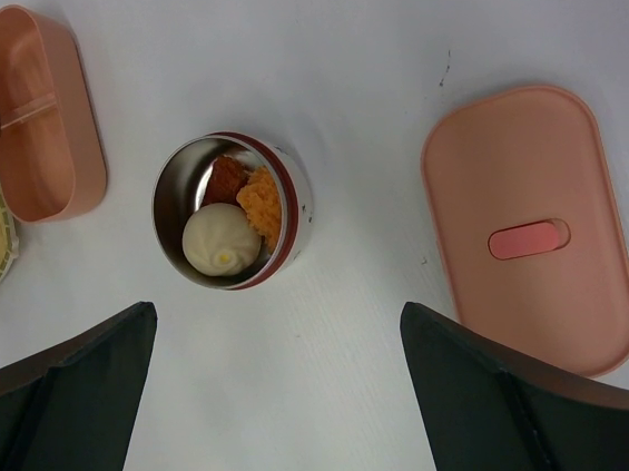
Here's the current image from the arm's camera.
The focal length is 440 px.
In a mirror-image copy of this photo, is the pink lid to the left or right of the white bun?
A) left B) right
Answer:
A
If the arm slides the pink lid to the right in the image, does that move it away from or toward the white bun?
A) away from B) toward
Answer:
A
